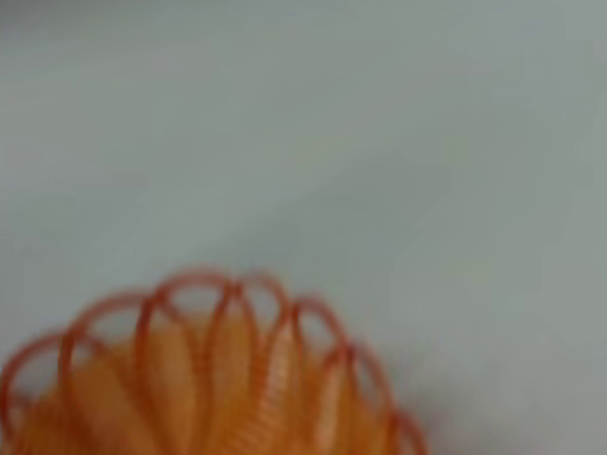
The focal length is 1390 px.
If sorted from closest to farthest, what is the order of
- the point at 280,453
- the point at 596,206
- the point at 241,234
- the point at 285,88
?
the point at 280,453, the point at 596,206, the point at 241,234, the point at 285,88

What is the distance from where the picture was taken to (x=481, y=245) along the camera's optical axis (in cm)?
47.6

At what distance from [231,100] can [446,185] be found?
151 millimetres

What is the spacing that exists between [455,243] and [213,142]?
15.7 cm

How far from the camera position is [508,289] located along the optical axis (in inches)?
17.77

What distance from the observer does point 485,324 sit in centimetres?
44.2

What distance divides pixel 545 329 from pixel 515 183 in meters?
0.081

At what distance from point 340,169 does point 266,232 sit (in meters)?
0.042

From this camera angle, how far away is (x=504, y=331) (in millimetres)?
437

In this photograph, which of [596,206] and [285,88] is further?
[285,88]

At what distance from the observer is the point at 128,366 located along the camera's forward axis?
0.442 meters

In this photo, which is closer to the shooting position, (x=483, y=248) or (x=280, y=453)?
(x=280, y=453)

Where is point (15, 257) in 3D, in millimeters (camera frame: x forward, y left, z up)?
(583, 120, -12)

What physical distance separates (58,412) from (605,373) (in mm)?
166

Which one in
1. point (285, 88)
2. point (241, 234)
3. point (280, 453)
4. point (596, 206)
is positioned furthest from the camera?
point (285, 88)

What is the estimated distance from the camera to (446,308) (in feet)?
1.494

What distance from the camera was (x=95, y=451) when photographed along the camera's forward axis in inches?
16.95

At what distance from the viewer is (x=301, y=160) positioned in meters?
0.563

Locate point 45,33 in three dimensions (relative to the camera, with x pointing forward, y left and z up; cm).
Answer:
(77.5, 14.4, 10.8)

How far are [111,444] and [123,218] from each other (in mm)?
161

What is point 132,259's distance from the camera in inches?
21.60

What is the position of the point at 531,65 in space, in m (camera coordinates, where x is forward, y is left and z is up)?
(0.561, -0.092, 0.065)

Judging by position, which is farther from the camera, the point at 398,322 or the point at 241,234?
the point at 241,234
